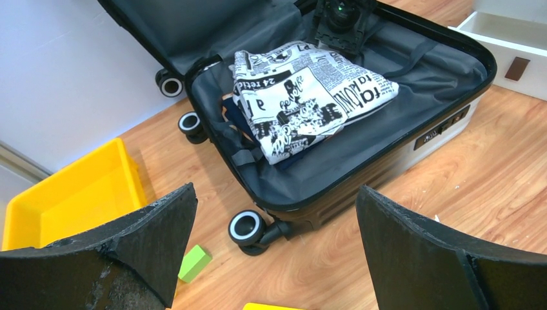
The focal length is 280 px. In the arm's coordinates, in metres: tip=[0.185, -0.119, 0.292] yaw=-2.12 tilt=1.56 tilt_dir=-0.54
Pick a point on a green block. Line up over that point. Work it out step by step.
Green block: at (196, 259)
Going straight down, the gripper lands at: (333, 301)
Gap right in the image ≈ -0.202 m
Gap up in the image ≈ 0.063 m
Image right, in the arm's axes = (cos(yaw), sin(yaw)) = (cos(-2.12), sin(-2.12)) = (-0.522, -0.853)
Image up, in the arm's axes = (-sin(yaw), cos(yaw)) = (0.853, -0.522)
Move = gap right × image right + gap up × image up = -0.202 × (-0.522, -0.853) + 0.063 × (0.853, -0.522) = (0.159, 0.139) m
Goal = tip + move = (0.185, -0.119) + (0.159, 0.139) = (0.344, 0.020) m
Distance to move = √(0.159² + 0.139²) = 0.211 m
Already lined up (within 0.02 m)? 0.211 ≥ 0.02, so no
